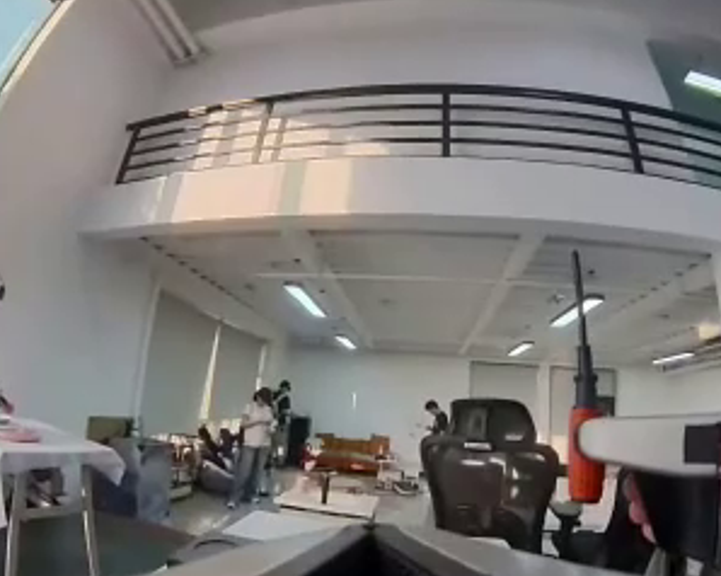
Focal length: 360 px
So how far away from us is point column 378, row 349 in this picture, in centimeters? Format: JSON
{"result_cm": 572.4}
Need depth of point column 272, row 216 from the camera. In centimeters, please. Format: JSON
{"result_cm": 270.7}
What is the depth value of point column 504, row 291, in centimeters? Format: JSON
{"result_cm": 406.4}
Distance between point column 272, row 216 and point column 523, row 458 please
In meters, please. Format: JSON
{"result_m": 2.310}
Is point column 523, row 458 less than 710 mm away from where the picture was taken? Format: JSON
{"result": false}
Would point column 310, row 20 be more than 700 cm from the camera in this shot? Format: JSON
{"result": false}
